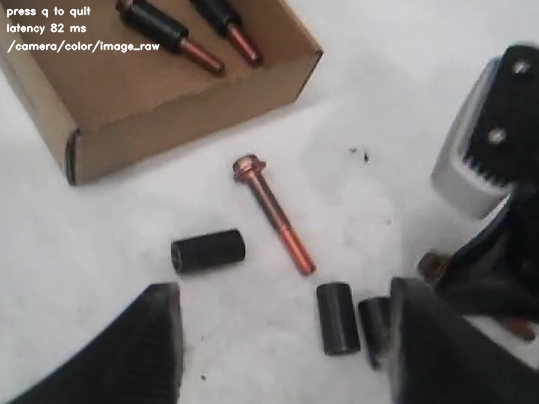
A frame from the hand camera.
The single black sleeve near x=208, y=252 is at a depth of twenty-six centimetres.
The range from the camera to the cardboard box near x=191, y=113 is twenty-seven centimetres.
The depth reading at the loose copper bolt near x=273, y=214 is twenty-eight centimetres.
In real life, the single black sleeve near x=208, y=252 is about four centimetres long.
